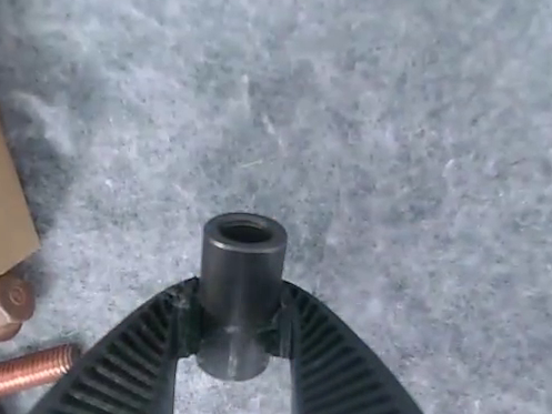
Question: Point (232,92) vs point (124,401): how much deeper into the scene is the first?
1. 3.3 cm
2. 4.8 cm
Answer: 2

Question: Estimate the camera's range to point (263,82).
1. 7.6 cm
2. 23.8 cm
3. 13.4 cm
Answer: 3

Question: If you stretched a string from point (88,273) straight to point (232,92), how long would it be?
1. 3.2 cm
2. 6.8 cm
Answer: 2

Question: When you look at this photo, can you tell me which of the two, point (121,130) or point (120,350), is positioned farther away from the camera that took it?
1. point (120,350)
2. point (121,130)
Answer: 2

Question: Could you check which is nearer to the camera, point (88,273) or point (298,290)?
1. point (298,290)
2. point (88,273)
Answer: 1

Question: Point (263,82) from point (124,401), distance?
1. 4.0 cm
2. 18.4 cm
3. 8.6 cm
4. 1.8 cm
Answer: 3

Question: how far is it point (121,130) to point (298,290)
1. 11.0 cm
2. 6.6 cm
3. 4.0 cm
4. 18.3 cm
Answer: 2

